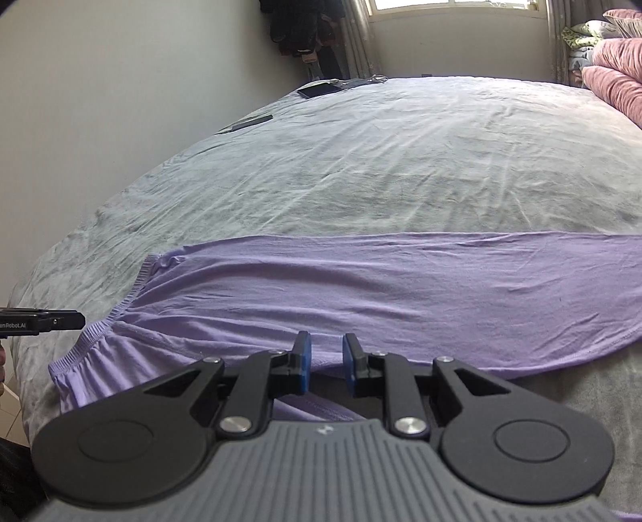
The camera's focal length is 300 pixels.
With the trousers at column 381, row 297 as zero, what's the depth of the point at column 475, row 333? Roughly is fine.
About -0.05 m.

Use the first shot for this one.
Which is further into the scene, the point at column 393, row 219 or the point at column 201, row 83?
The point at column 201, row 83.

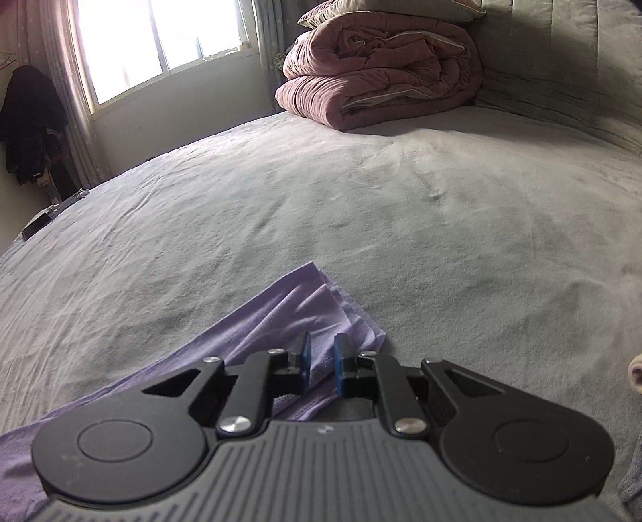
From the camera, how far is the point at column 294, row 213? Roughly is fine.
About 0.33 m.

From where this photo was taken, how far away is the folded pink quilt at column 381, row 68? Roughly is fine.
About 0.61 m.

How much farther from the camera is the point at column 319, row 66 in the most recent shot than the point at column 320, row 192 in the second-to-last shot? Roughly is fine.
0.23 m.

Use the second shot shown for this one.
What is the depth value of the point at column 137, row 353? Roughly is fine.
About 0.20 m.

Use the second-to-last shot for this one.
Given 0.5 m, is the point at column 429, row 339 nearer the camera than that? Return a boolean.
True

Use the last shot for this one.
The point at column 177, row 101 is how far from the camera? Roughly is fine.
About 1.81 m.

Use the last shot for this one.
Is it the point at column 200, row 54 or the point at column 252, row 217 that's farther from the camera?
The point at column 200, row 54.

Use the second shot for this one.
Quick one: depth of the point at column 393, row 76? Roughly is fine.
About 0.62 m.

